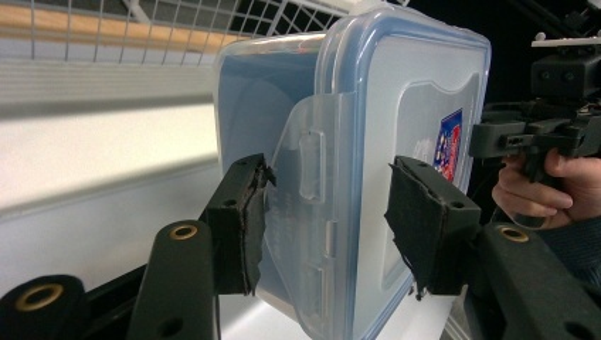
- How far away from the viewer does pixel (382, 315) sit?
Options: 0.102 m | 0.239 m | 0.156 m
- 0.156 m
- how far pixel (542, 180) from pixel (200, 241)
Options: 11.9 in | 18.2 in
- 11.9 in
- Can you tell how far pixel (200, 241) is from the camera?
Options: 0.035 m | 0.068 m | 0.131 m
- 0.068 m
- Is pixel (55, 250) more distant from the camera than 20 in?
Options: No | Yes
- No
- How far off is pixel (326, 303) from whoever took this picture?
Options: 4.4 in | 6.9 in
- 4.4 in
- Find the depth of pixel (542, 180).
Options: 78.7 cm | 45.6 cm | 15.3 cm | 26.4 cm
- 26.4 cm
